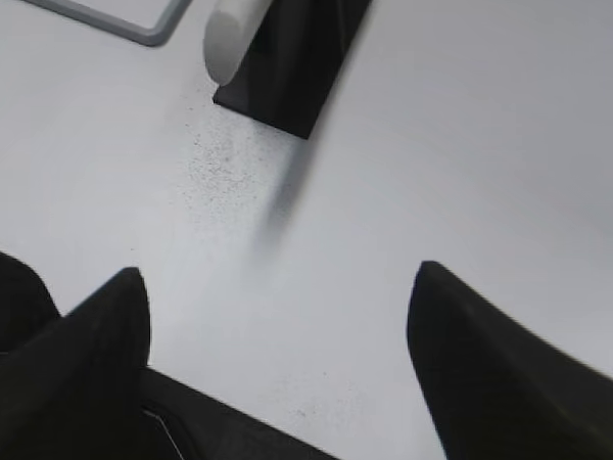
Prompt: how far ahead along the gripper direction is the stand at pixel 302,60
(in centimeters) Just the number.
Response: 29.1

Prompt: Work out how much the end effector should move sideways and vertically to point at the stand at pixel 302,60. (in centimeters)
Response: 2.0 right; 1.2 up

